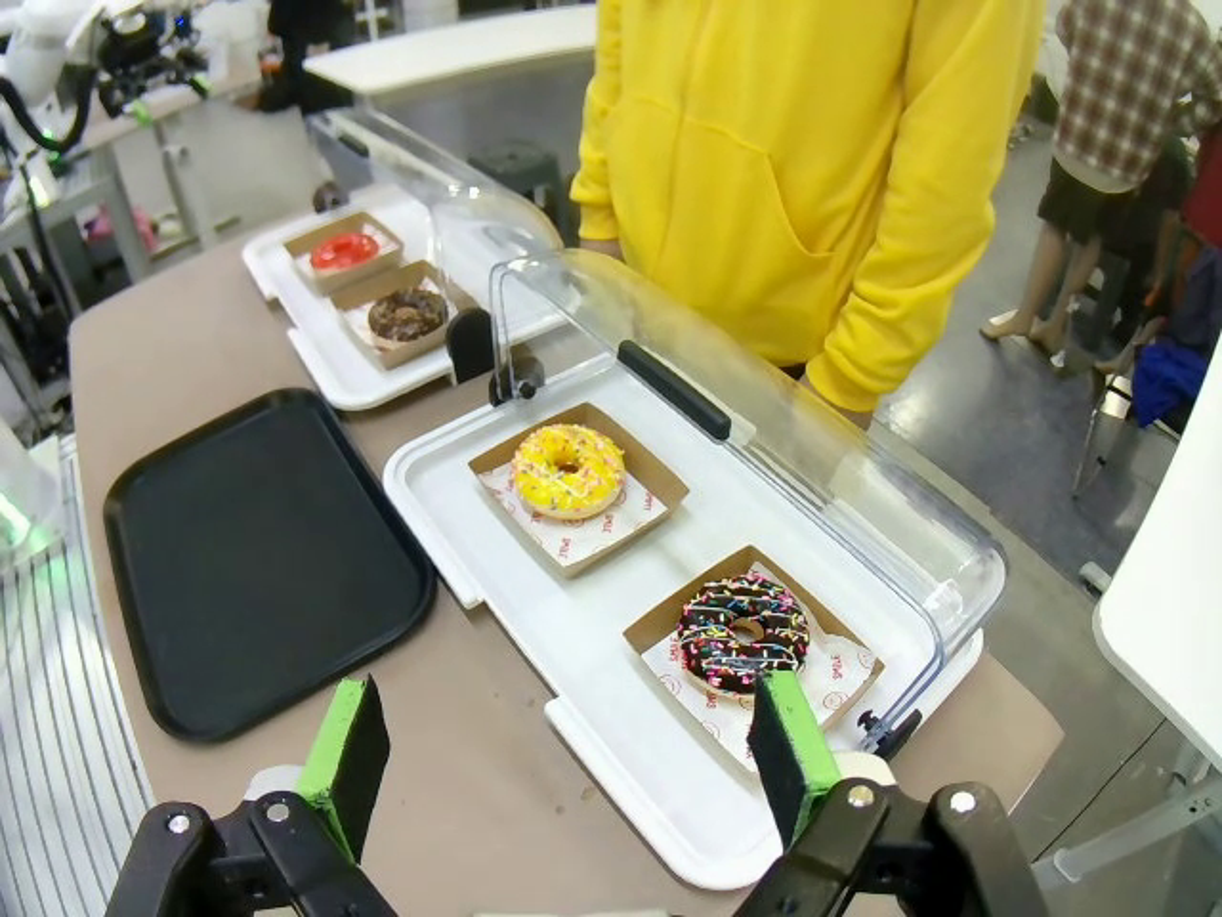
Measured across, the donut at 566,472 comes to 9.5 centimeters.
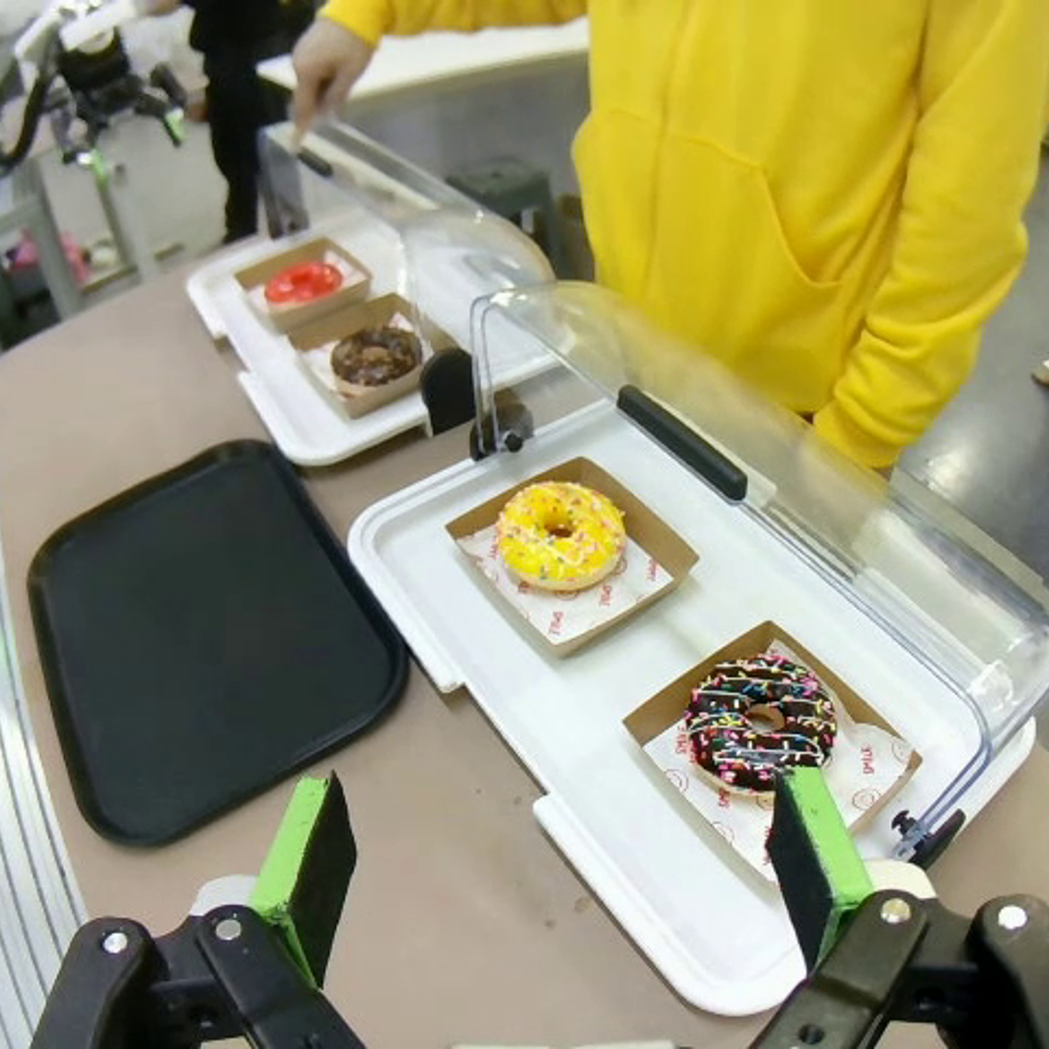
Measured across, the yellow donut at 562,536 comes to 9.4 centimeters.
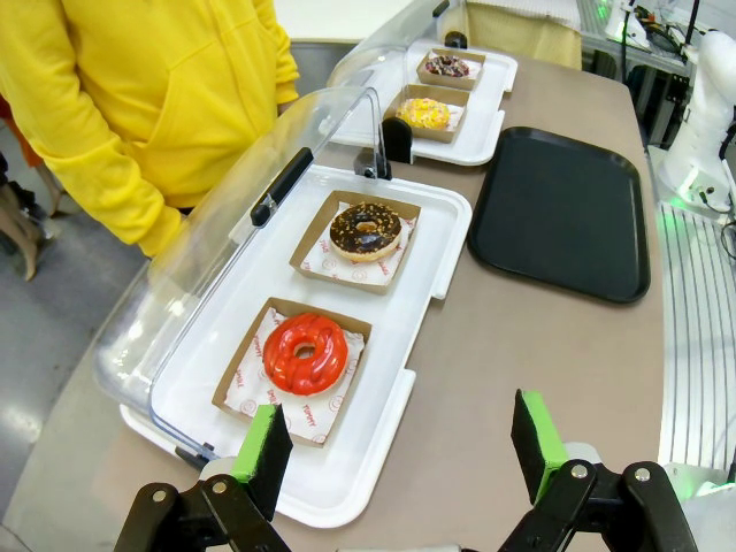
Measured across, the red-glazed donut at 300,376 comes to 8.9 centimeters.
